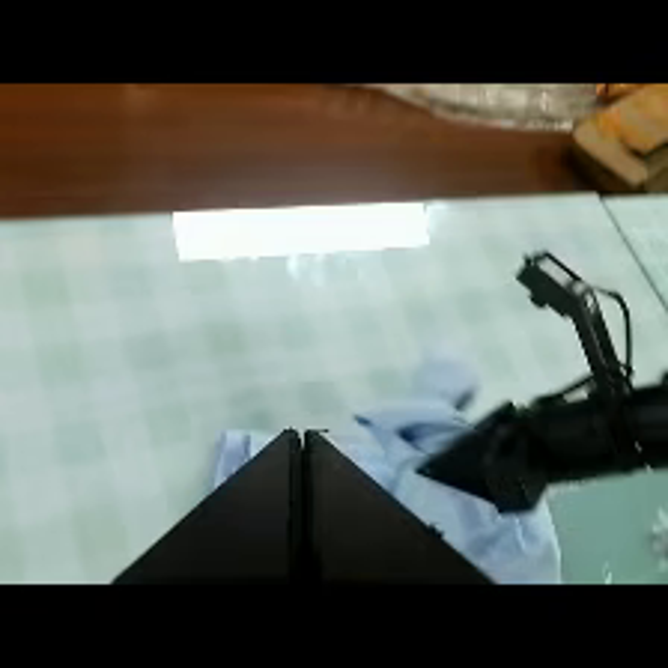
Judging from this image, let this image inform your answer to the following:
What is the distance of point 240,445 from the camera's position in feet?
2.093

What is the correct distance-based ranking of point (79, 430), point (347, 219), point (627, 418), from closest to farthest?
point (627, 418)
point (79, 430)
point (347, 219)

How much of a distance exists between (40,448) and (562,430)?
401 millimetres

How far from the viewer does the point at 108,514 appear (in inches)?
22.53

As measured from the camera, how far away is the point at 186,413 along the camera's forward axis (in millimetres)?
639

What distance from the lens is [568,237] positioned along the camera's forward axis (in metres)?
0.955

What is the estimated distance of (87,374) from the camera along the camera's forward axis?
0.624 meters

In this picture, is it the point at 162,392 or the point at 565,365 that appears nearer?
the point at 162,392

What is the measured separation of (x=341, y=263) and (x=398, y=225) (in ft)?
0.350

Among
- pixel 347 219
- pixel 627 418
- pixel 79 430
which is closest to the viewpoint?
pixel 627 418

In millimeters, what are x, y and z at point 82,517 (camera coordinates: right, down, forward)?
(-181, 136, 564)

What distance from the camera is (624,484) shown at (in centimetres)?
76.1

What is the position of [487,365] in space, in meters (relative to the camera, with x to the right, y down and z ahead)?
(0.194, 0.022, 0.790)

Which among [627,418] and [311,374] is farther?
[311,374]

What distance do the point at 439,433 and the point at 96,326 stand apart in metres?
0.344

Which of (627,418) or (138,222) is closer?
(627,418)

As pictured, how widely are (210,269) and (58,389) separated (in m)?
0.198

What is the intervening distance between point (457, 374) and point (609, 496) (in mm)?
200

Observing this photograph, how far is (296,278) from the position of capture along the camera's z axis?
758 millimetres

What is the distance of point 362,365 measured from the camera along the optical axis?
732mm

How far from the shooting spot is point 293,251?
0.775m

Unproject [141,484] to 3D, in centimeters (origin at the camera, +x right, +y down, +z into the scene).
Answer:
(-14.0, 11.5, 59.3)

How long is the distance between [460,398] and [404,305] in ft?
0.392
